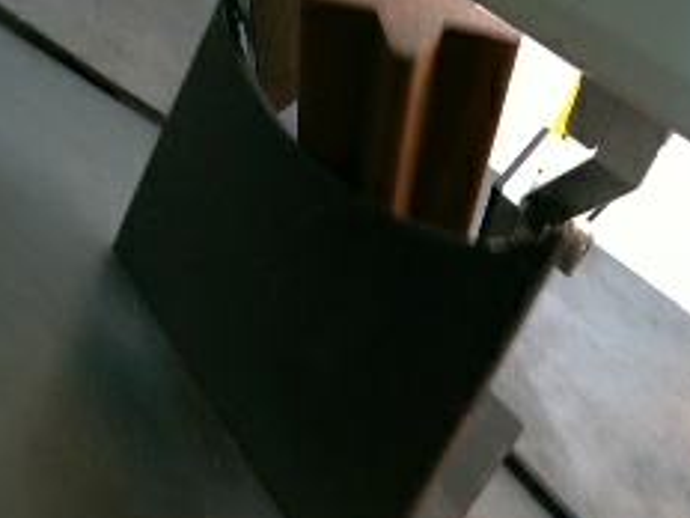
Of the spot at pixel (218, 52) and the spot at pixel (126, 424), the spot at pixel (218, 52) is higher.
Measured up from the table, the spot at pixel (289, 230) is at 0.041 m.
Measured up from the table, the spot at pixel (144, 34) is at 0.042 m.
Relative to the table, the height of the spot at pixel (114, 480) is 0.000 m.
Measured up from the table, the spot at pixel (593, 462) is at 0.033 m.
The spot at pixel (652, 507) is 0.037 m above the table.
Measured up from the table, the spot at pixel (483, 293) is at 0.058 m.
